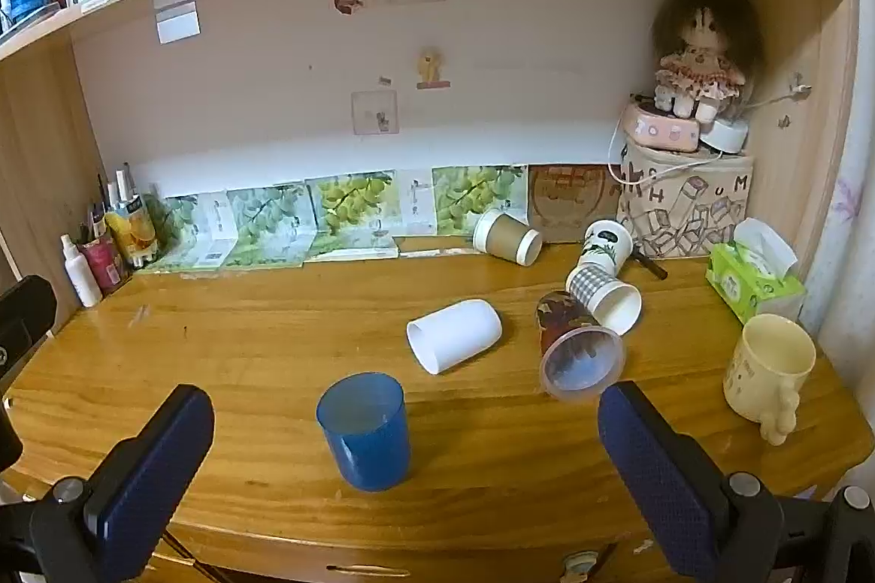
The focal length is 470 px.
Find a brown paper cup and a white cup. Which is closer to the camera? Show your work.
Brown paper cup: pixel (506, 235), depth ≈ 65.1 cm
White cup: pixel (453, 335), depth ≈ 48.6 cm
Depths: 48.6 < 65.1
Answer: white cup
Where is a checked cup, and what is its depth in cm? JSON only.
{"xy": [602, 292], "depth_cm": 49.2}
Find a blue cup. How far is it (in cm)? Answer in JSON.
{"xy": [364, 430], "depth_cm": 32.6}
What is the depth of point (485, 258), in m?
0.69
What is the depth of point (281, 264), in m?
0.74
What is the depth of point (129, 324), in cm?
63.2
